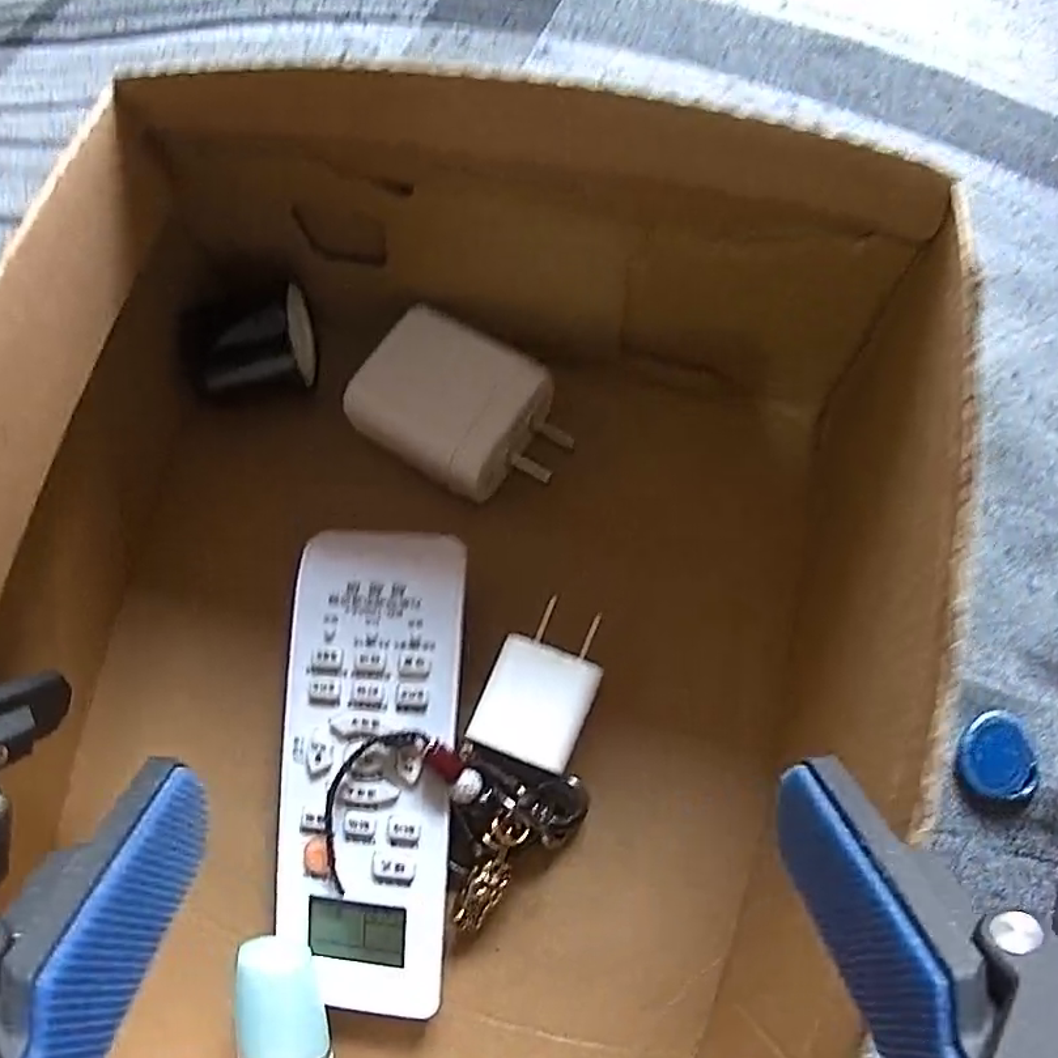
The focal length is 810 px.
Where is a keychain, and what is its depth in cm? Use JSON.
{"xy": [500, 821], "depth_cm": 20.1}
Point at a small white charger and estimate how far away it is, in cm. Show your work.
Location: (539, 704)
Edge pixels: (495, 667), (590, 707)
Apparent size = √((590 − 495)² + (707 − 667)²) = 103 px
Actual size ≈ 2.6 cm
Distance from the camera = focal length × actual size / apparent size = 810 × 2.6 / 103 = 20.4 cm
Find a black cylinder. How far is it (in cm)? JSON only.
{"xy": [251, 344], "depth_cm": 23.7}
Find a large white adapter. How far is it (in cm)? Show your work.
Location: (454, 416)
Edge pixels: (425, 472), (503, 344)
Apparent size = √((503 − 425)² + (472 − 344)²) = 150 px
Actual size ≈ 4.4 cm
Distance from the camera = focal length × actual size / apparent size = 810 × 4.4 / 150 = 23.8 cm
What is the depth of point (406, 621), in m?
0.213
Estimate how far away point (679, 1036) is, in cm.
19.4
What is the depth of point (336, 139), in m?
0.185
